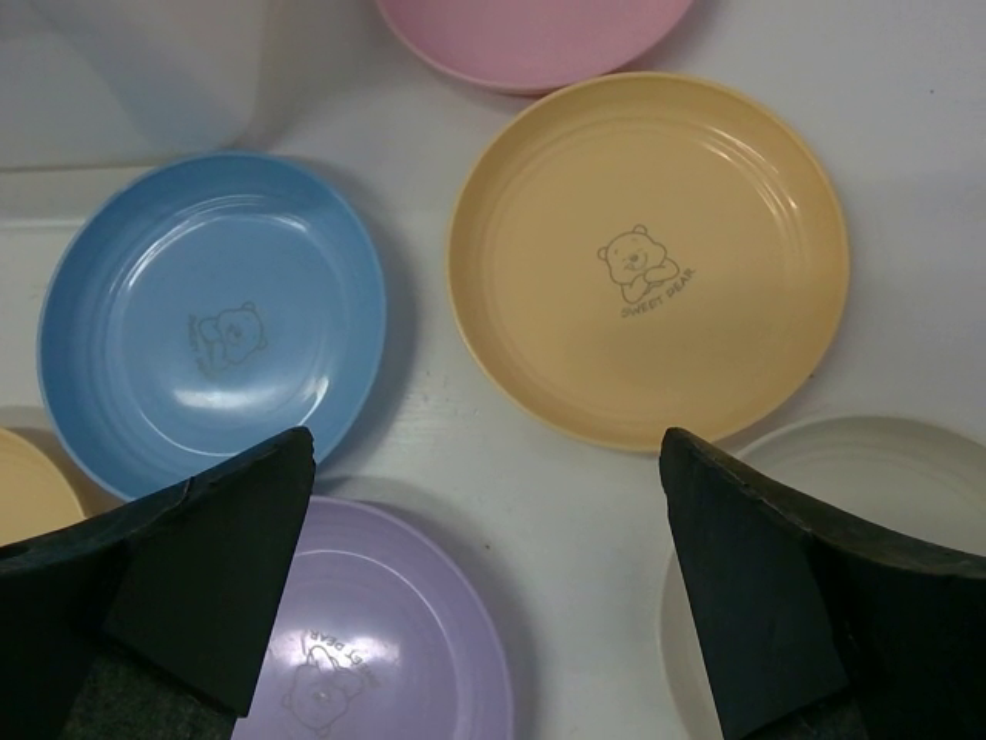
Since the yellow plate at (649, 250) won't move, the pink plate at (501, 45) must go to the right in the image to meet it.
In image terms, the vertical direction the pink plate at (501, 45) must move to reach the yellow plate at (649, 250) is down.
